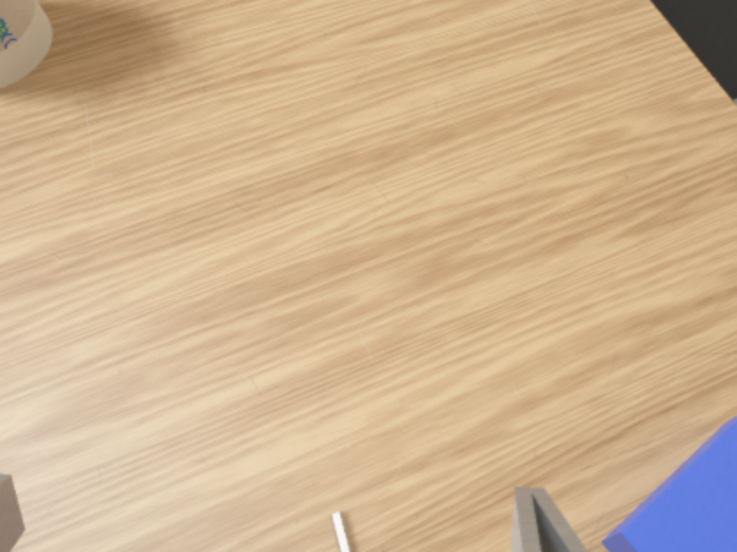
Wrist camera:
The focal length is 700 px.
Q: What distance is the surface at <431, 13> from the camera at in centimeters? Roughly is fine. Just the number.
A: 30
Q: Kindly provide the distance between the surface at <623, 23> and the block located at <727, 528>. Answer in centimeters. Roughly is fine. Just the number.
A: 21
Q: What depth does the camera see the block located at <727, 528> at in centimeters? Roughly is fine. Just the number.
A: 18
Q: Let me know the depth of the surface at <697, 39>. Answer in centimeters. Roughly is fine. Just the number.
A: 136
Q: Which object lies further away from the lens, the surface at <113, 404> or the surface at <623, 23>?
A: surface at <623, 23>
